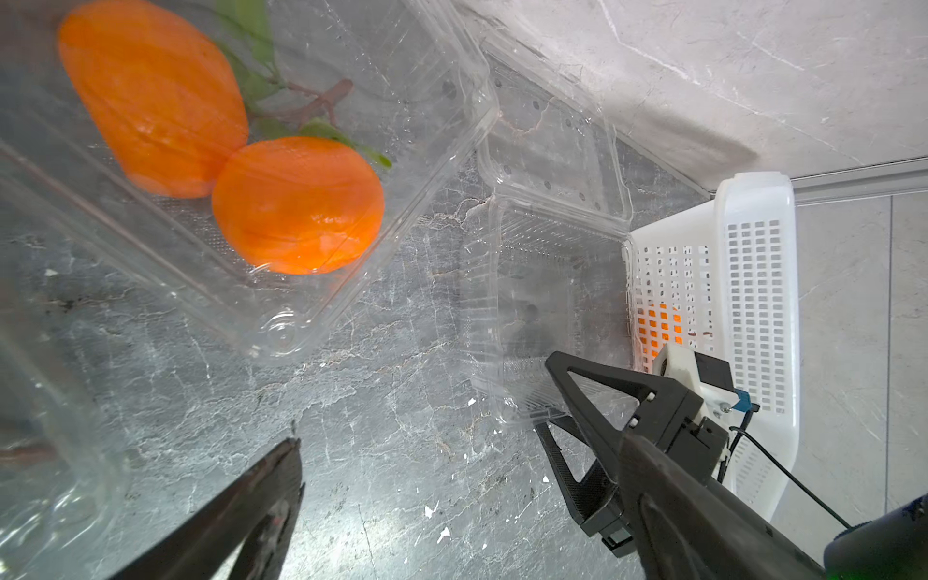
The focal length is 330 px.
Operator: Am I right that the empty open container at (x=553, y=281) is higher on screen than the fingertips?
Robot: Yes
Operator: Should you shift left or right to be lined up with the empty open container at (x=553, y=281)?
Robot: Right
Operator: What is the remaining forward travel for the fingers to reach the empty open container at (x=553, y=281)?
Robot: 20.8 centimetres
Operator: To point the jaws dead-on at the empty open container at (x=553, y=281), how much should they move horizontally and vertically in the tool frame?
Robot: Right by 8.5 centimetres, down by 5.2 centimetres
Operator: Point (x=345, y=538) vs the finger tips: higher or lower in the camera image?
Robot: Lower
